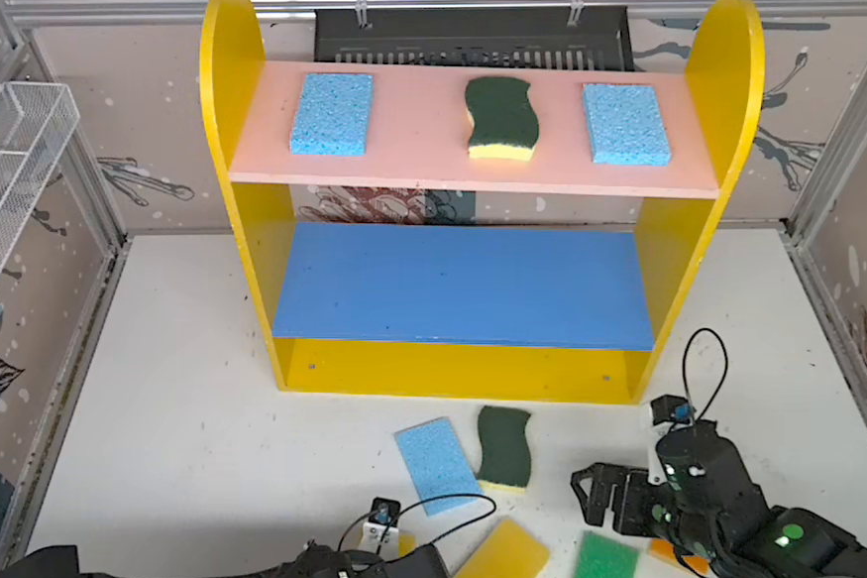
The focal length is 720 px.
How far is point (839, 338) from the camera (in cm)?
114.2
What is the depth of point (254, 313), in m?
0.901
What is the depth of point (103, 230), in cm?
123.5
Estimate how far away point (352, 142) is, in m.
0.731
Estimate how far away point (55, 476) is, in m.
0.955
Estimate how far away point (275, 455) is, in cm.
97.3
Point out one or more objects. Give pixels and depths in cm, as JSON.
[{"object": "yellow shelf unit", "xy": [502, 308], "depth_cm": 95.0}]
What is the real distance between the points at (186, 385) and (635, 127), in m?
0.703
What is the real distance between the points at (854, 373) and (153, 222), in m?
1.170
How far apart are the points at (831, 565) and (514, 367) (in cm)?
51.9
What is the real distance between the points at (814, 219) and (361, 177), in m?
0.889
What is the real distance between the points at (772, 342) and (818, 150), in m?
0.334
